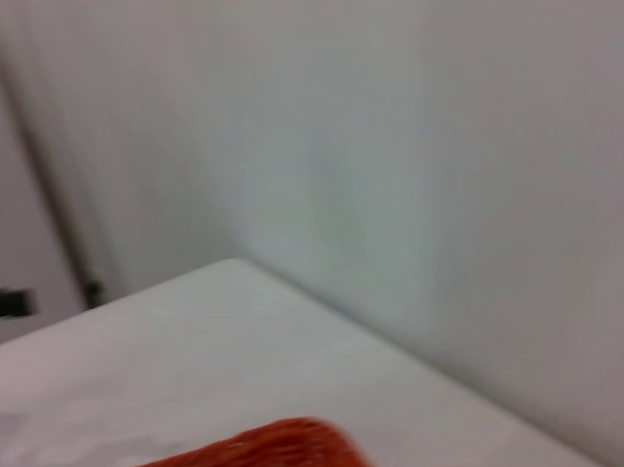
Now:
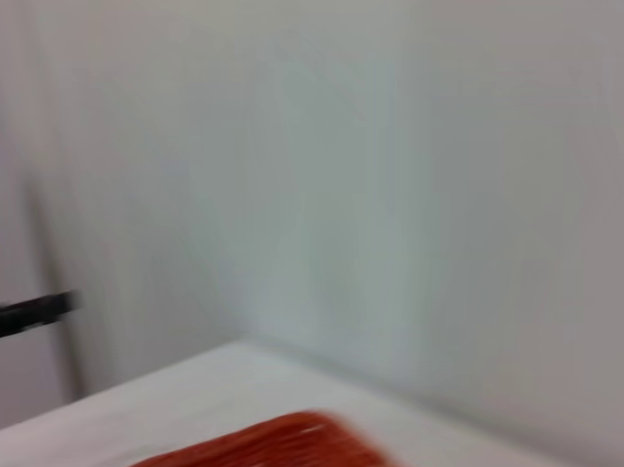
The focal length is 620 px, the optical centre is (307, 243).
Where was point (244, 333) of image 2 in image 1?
[250, 256]
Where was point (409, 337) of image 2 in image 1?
[438, 301]
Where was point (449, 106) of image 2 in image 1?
[523, 33]
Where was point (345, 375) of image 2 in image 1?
[361, 321]
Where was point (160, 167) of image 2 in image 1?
[155, 57]
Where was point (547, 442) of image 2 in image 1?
[591, 447]
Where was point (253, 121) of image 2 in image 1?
[261, 16]
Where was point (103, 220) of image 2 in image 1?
[96, 107]
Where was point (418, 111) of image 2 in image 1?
[479, 33]
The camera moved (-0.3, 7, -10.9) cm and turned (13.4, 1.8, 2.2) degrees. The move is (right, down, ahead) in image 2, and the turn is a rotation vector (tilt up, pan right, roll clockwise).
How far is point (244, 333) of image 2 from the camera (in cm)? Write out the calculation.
Same point in image 1: (250, 256)
Lens distortion: small
With the camera's turn undone = (250, 256) rotated by (-13.4, -1.8, -2.2) degrees = (231, 407)
Shift in y = 407 - 333 = 74 px
Pixels from centre = 407 - 243 = 164 px
Depth = (focal length * move down - pixels from centre * move ahead) / shift = (620 * 7 - 164 * (-10.9)) / 74 = (4340 - (-1787.6)) / 74 = 6127.6 / 74 = 82.8 cm
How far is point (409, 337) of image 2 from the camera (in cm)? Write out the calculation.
Same point in image 1: (438, 301)
Lens distortion: small
With the camera's turn undone = (438, 301) rotated by (-13.4, -1.8, -2.2) degrees = (429, 447)
Shift in y = 447 - 337 = 110 px
Pixels from centre = 447 - 243 = 204 px
Depth = (focal length * move down - pixels from centre * move ahead) / shift = (620 * 7 - 204 * (-10.9)) / 110 = (4340 - (-2223.6)) / 110 = 6563.6 / 110 = 59.7 cm
